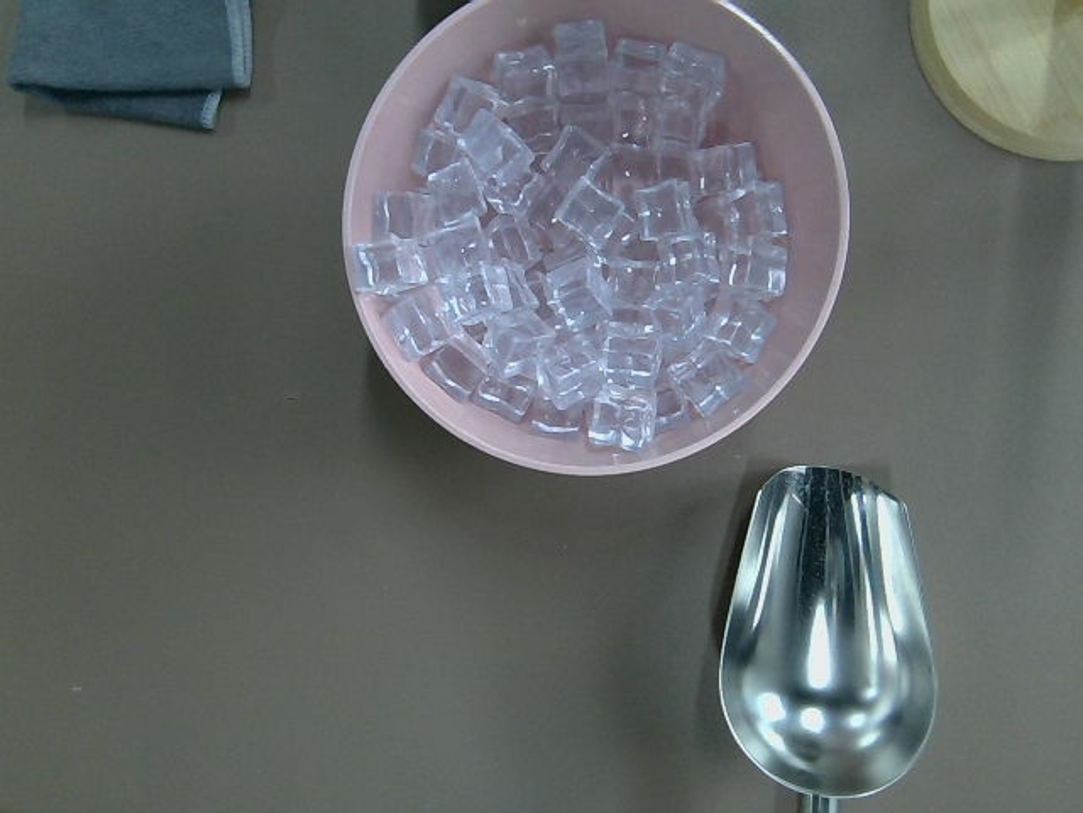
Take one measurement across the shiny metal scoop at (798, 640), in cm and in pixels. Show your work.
True size: about 9.4 cm
Opposite edges: (723, 651), (924, 623)
Size in the image = sqrt((924 - 723)^2 + (651 - 623)^2) = 203 px
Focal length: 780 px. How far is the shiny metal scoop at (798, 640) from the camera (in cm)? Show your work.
Depth = focal length * true size / size in the image = 780 * 9.4 / 203 = 36.1 cm
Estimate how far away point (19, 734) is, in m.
0.437
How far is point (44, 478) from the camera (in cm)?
43.3
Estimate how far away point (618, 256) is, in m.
0.356
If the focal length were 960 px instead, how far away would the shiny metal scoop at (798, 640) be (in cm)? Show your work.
Depth = focal length * true size / size in the image = 960 * 9.4 / 203 = 44.5 cm
